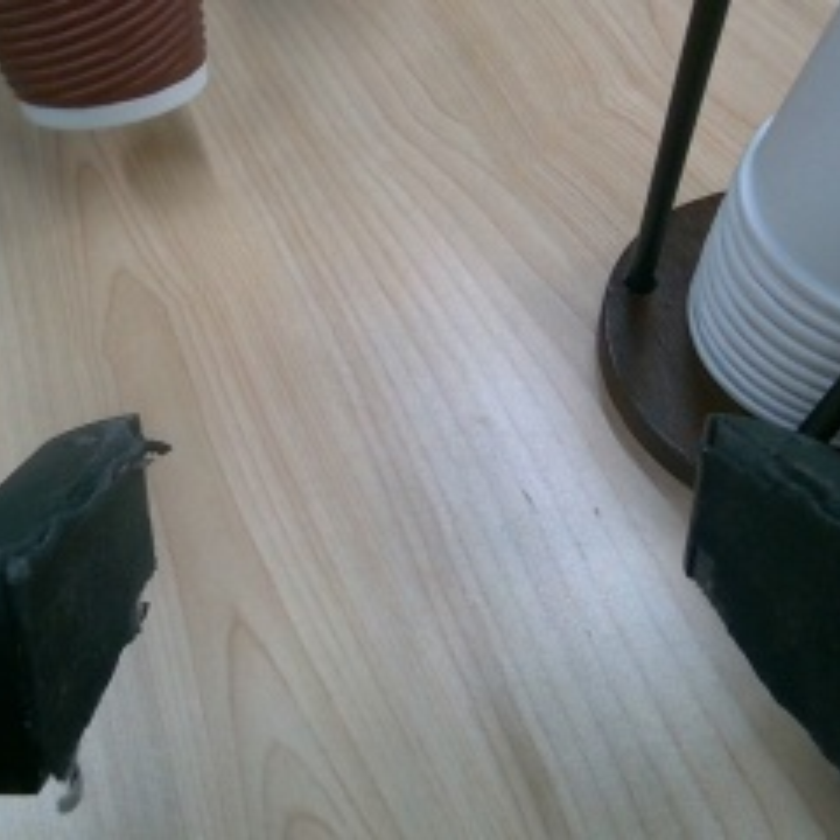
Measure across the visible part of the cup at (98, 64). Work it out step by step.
Actual size ≈ 5.8 cm
Edges: (1, 64), (204, 64)
Size in pixels = 204 - 1 = 203 px
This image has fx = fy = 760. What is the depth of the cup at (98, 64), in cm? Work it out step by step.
Depth = focal length × actual size / size in pixels = 760 × 5.8 / 203 = 21.7 cm
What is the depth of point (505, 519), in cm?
19.4
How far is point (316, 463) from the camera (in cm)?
20.8
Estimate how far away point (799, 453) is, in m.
0.084
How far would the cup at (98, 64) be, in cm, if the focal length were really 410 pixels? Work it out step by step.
Depth = focal length × actual size / size in pixels = 410 × 5.8 / 203 = 11.7 cm
